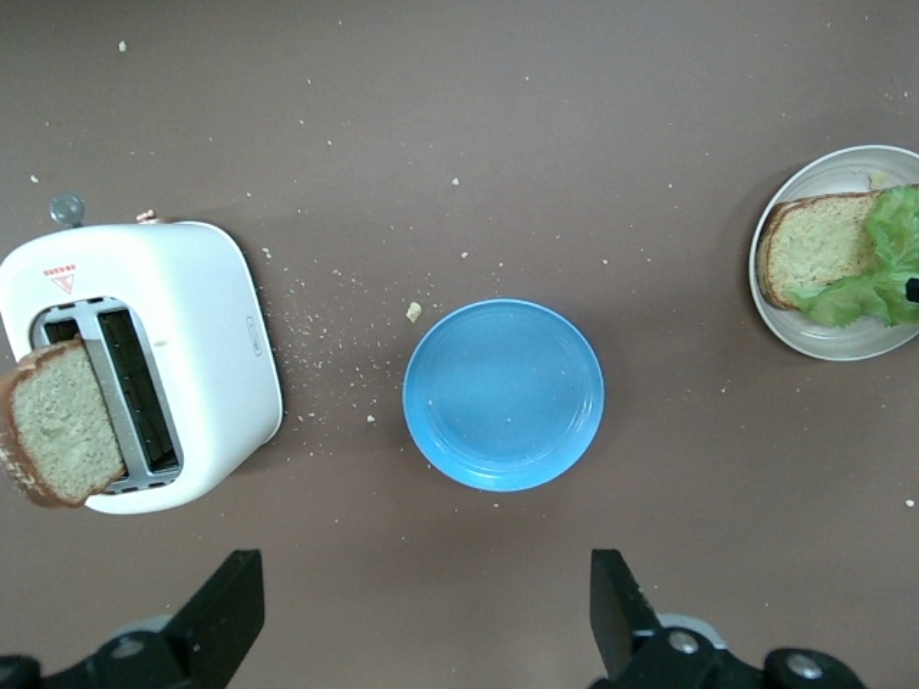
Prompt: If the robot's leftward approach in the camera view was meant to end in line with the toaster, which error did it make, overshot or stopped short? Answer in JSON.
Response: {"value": "stopped short"}

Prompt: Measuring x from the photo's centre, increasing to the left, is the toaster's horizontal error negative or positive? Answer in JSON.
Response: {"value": "positive"}

